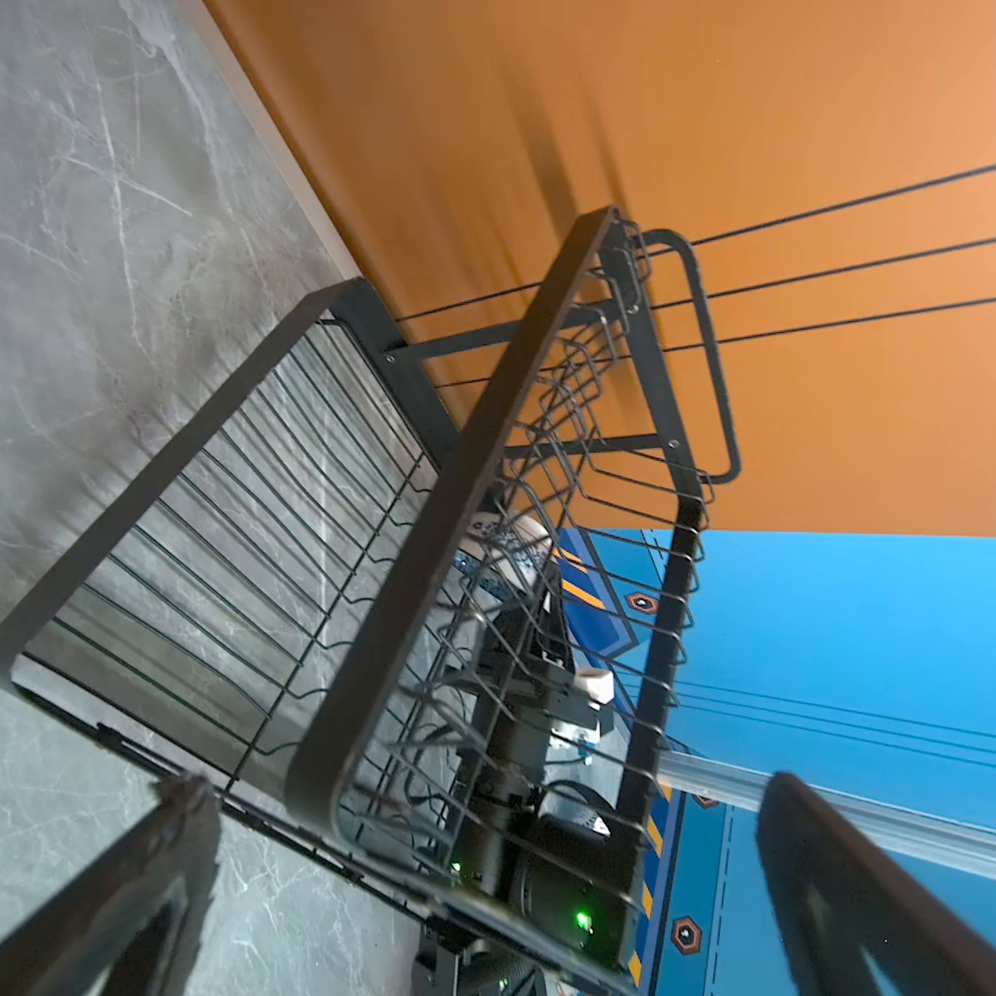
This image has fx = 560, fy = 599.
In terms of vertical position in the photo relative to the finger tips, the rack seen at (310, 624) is further up.
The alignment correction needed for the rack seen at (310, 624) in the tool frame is 13.1 cm to the left and 18.2 cm down.
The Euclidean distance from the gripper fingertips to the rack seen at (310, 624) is 35.0 cm.
